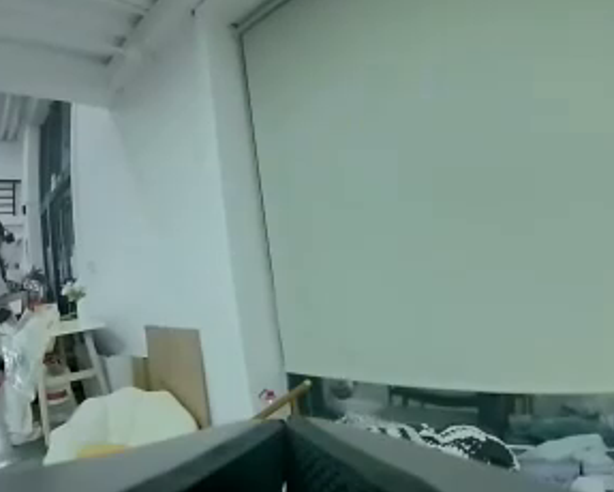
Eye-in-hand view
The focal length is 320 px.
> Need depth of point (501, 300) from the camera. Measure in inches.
about 38 in
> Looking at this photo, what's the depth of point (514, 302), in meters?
about 0.95 m
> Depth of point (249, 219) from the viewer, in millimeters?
about 1534 mm
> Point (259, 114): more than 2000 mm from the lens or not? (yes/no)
no
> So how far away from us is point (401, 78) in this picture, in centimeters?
about 114 cm
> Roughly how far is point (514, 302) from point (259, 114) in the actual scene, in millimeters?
about 1379 mm
